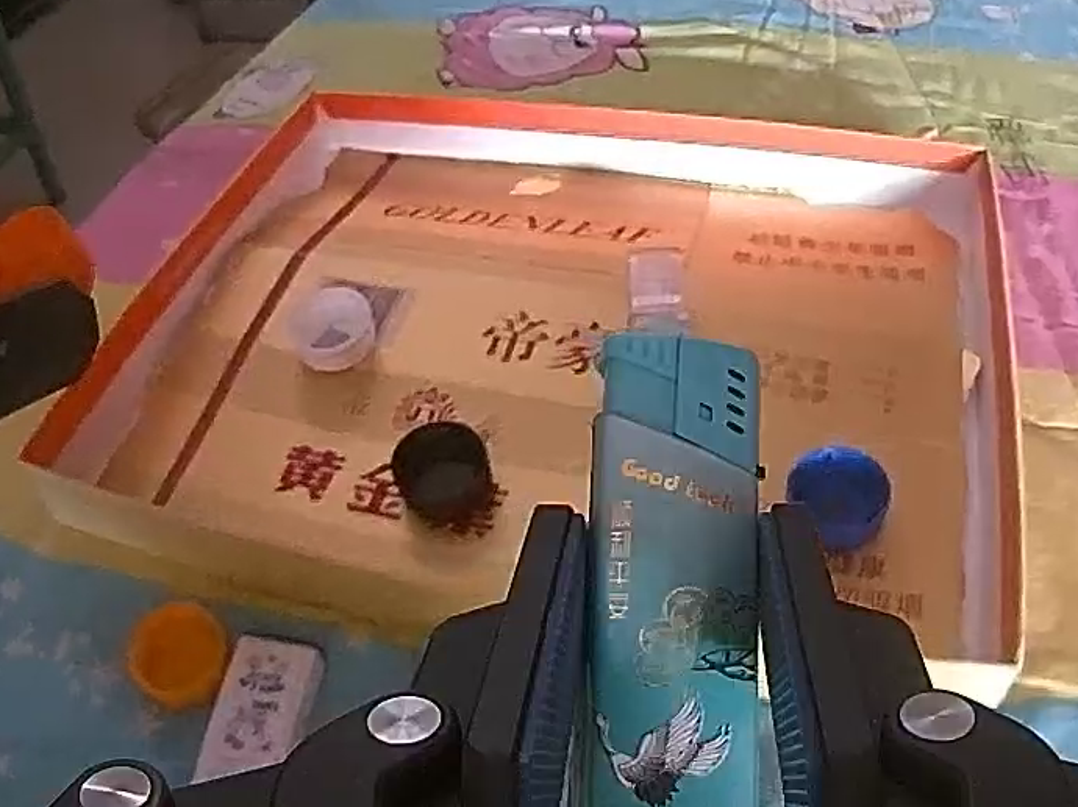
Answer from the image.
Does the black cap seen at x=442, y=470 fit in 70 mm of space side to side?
yep
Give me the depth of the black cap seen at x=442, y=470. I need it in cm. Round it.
28 cm
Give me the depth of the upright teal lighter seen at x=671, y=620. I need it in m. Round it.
0.11 m
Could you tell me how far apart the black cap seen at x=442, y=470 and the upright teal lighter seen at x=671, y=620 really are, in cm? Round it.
18 cm
